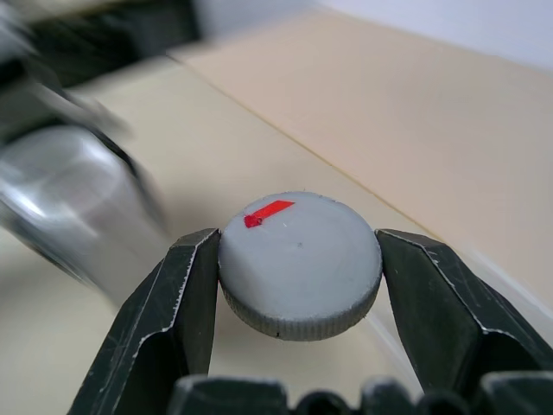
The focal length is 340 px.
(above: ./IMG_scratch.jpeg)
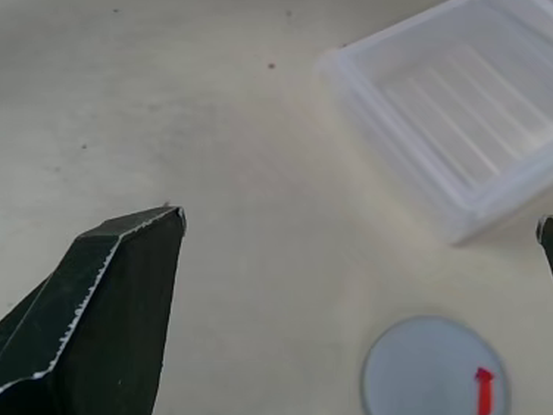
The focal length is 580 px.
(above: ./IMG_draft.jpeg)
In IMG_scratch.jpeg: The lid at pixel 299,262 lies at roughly 0.092 meters from the camera.
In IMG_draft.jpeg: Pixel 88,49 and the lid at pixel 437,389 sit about 0.206 meters from each other.
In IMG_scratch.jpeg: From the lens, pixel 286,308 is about 0.082 meters away.
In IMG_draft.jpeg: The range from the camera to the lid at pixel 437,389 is 0.184 meters.
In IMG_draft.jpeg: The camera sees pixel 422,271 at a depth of 0.208 meters.
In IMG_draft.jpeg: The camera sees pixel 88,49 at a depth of 0.268 meters.
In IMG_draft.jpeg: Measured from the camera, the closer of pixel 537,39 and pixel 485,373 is pixel 485,373.
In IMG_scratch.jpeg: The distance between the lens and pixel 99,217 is 0.148 meters.
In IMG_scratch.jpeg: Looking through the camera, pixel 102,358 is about 0.057 meters away.
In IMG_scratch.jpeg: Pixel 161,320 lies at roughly 0.061 meters from the camera.
